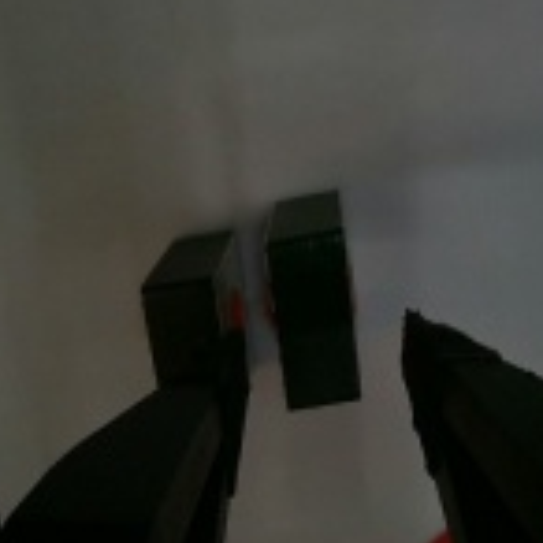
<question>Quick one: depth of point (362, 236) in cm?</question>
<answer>18 centimetres</answer>
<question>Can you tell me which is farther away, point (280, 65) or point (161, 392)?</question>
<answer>point (280, 65)</answer>
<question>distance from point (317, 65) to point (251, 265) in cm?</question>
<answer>5 centimetres</answer>
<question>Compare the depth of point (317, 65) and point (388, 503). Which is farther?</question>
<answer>point (388, 503)</answer>
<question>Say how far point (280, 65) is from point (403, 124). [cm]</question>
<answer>4 centimetres</answer>
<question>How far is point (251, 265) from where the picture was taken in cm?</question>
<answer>18 centimetres</answer>
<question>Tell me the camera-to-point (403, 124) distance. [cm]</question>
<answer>17 centimetres</answer>
